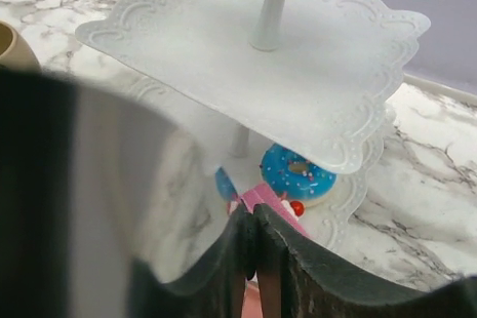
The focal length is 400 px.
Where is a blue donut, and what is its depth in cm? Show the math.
Position in the image: (291, 175)
Edges: (262, 160), (324, 194)
Apparent size = sqrt((324 - 262)^2 + (194 - 160)^2) = 71 px
Actual size ≈ 6.1 cm
Distance = focal length * actual size / apparent size = 400 * 6.1 / 71 = 34.4 cm
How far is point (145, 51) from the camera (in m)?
0.292
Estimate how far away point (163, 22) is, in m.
0.316
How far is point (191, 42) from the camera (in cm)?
29.9
